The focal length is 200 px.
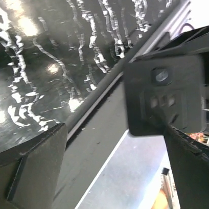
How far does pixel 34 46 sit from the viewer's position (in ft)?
0.87

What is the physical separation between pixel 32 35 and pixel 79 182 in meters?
0.28

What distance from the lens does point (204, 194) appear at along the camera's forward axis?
0.07m

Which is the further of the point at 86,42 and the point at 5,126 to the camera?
the point at 86,42

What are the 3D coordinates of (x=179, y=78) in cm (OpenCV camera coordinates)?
(5.5, -1.9, 14.3)

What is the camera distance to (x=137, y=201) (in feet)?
2.16

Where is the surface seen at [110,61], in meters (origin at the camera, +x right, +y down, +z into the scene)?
(0.013, -0.086, 0.398)

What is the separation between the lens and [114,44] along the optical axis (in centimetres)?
39.6

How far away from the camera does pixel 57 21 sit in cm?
28.5

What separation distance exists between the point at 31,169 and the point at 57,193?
0.29 metres

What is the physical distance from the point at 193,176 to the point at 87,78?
0.29m

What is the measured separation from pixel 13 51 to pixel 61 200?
0.870 ft

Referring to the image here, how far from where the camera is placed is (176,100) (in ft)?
0.48

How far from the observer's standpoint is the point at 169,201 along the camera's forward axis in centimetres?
91.6

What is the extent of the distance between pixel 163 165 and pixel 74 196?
51.2 centimetres

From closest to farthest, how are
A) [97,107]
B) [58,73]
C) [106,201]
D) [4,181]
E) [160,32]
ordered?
[4,181], [58,73], [97,107], [106,201], [160,32]

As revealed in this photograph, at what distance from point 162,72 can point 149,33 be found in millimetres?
392

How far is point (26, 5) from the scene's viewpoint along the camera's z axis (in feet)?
0.81

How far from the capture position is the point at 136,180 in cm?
60.7

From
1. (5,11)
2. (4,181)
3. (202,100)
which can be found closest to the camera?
(4,181)

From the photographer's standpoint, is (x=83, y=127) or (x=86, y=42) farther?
(x=83, y=127)

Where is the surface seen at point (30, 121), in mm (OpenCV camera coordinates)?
(-103, 24, 286)
